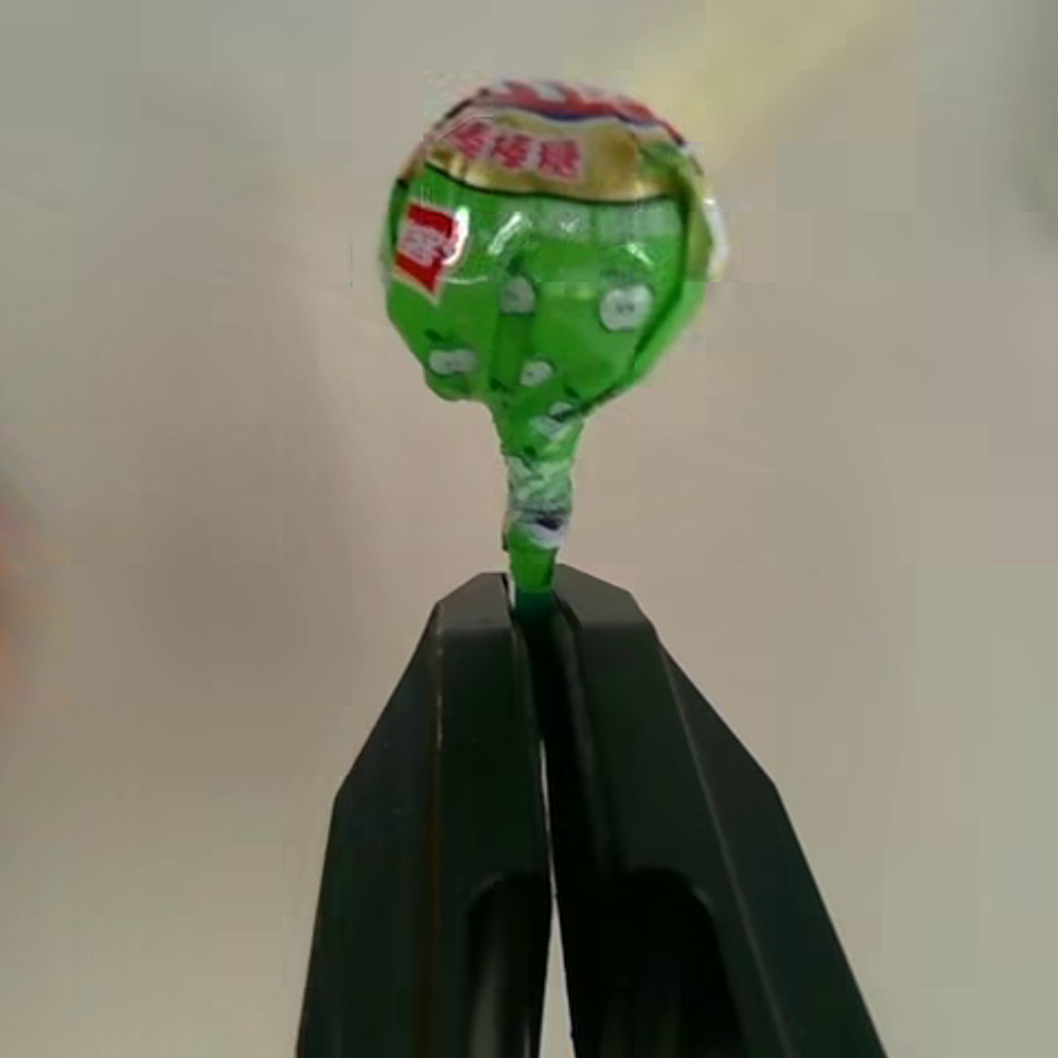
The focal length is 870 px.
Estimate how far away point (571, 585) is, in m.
0.085
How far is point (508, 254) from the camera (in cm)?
7.6
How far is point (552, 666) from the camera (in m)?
0.075
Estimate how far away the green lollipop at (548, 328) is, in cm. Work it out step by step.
Physical size ≈ 2.8 cm
Edge pixels: (381, 237), (640, 379)
Size in the image = √((640 - 381)² + (379 - 237)²) = 295 px
Depth = focal length · physical size / size in the image = 870 · 2.8 / 295 = 8.3 cm
